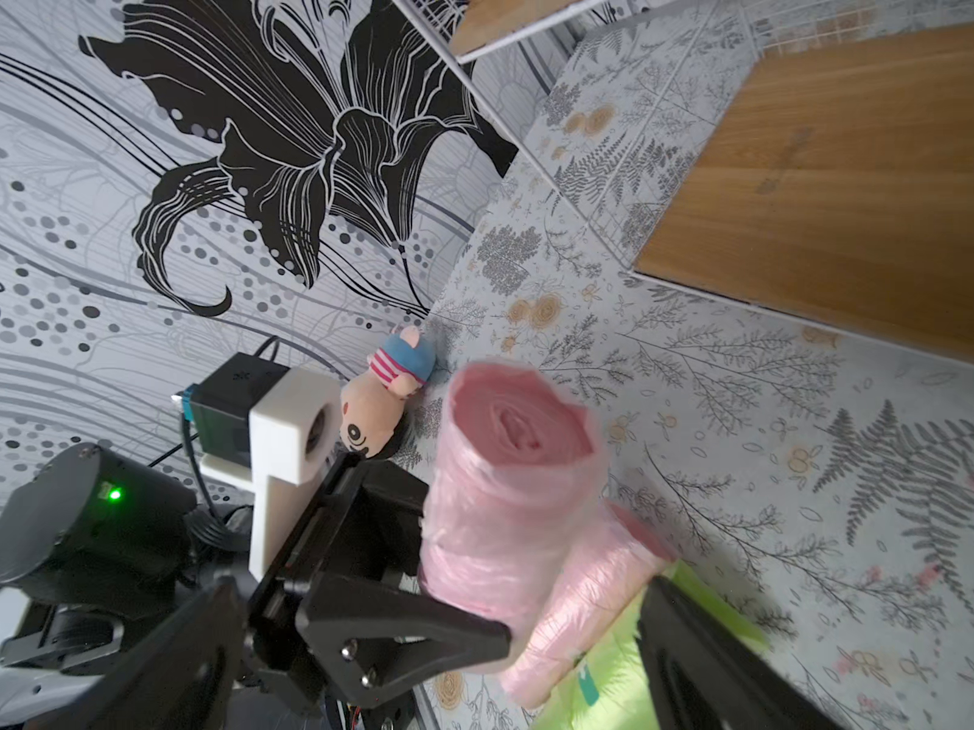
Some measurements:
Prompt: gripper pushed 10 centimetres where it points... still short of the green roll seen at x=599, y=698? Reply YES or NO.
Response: NO.

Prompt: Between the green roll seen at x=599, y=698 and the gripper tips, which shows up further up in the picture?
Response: In the picture, the gripper tips appear further up.

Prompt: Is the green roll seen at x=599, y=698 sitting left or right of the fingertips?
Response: I'd say right.

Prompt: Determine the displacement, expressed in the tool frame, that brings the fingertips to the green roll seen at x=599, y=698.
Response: It's 9.3 centimetres right, 18.7 centimetres down and 7.4 centimetres forward in the gripper's frame.

